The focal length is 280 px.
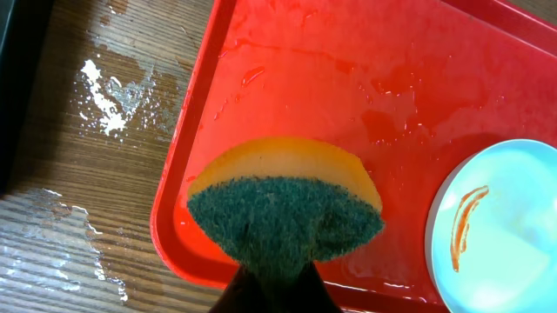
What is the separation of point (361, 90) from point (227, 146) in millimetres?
123

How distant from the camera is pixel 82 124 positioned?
0.657 ft

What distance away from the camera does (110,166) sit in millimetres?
205

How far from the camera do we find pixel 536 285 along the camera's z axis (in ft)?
0.960

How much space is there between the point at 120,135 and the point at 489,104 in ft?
1.078

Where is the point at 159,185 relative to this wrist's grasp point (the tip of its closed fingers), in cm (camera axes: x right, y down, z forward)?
(-8.3, -1.4, 10.3)

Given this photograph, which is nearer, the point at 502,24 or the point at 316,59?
the point at 316,59

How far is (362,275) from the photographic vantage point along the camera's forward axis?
0.822 feet

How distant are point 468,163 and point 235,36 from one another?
0.763 feet

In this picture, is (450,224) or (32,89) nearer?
(32,89)

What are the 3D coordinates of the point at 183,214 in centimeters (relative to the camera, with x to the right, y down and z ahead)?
(-7.3, 4.4, 21.6)

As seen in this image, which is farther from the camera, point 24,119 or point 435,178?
point 435,178

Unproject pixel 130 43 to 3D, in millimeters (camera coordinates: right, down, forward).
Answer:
(-108, -83, 205)

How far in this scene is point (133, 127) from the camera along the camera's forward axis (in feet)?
0.681

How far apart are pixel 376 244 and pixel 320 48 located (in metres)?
0.178

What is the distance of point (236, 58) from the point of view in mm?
220

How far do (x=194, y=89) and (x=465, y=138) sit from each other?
0.815 feet

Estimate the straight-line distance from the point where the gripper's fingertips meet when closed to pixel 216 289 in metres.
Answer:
0.158

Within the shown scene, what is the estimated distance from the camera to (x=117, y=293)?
21.0cm

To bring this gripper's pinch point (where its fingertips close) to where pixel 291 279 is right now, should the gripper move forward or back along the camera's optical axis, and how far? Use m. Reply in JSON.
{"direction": "back", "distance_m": 0.029}

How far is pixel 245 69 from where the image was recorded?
0.222 meters

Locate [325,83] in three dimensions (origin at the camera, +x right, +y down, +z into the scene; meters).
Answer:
(0.040, -0.061, 0.236)

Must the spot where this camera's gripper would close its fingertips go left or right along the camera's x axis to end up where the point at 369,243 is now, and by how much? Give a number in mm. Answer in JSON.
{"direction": "right", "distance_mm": 82}

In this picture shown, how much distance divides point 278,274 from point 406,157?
0.221 metres

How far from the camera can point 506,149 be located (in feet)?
0.874
